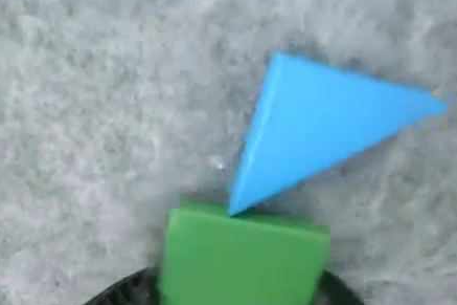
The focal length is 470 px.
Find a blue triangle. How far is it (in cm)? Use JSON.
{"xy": [321, 126], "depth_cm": 9.4}
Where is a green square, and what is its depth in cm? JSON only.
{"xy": [241, 282], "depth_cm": 10.9}
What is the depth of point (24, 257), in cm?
11.5
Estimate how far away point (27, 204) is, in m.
0.109
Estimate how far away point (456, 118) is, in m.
0.100
